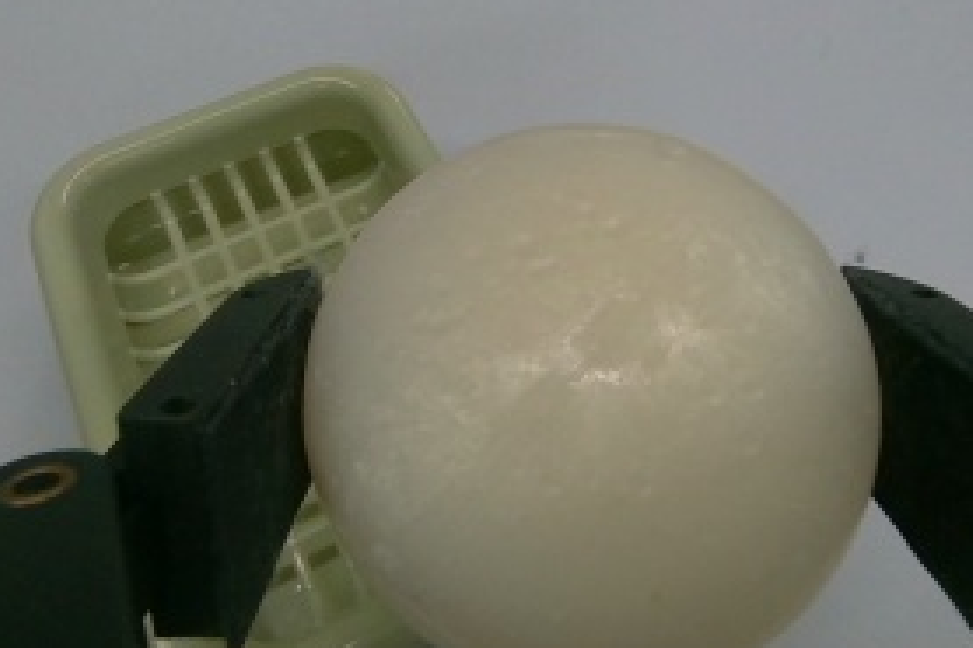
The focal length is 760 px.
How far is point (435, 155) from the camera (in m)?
0.17
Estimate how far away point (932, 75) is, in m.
0.22
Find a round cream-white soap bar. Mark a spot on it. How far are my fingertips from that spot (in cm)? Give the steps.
Where the fingertips would meet: pixel (562, 324), depth ≈ 11.4 cm
Round cream-white soap bar: pixel (593, 376), depth ≈ 7.3 cm
Ahead = object depth - fingertip depth = 7.3 - 11.4 = -4.1 cm
Right of the fingertips ≈ 0.0 cm
Down from the fingertips ≈ 0.2 cm
Straight-line distance = √(ahead² + right² + down²) = √((-4.1)² + 0.0² + 0.2²) = 4.1 cm
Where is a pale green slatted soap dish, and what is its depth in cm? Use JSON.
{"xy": [232, 194], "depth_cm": 18.0}
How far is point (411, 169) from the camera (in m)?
0.17
